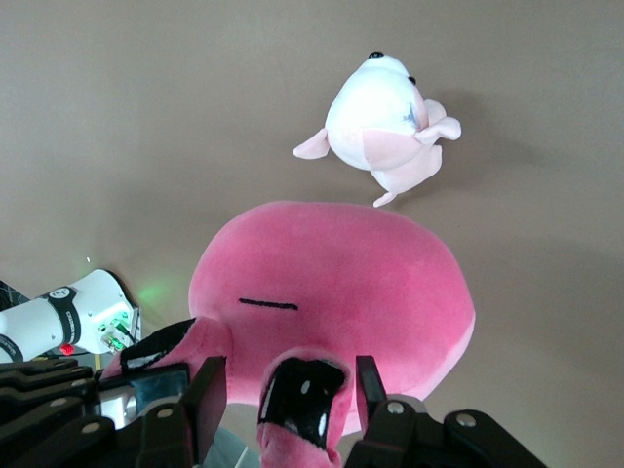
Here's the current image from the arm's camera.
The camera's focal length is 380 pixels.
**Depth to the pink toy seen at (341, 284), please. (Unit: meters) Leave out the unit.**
0.196

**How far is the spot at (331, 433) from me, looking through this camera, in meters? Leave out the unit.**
0.143

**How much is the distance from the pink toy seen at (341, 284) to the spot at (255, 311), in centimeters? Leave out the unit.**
4.6

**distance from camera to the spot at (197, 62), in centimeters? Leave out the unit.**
63.1

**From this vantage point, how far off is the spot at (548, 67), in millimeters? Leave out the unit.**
412

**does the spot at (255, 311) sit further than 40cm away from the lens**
no

